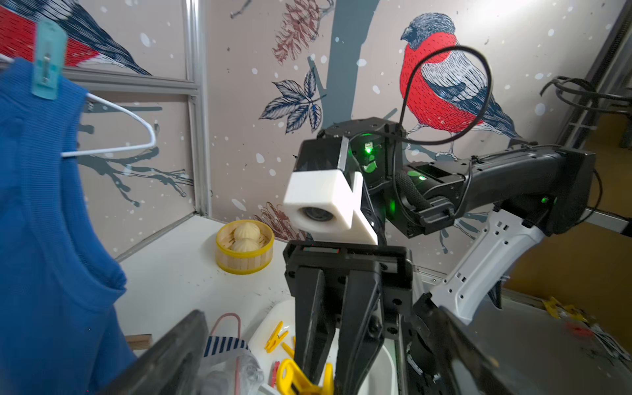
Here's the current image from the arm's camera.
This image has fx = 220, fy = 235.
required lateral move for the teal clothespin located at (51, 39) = left
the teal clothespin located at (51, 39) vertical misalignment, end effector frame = up: 111 mm
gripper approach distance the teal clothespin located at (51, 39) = 144 mm
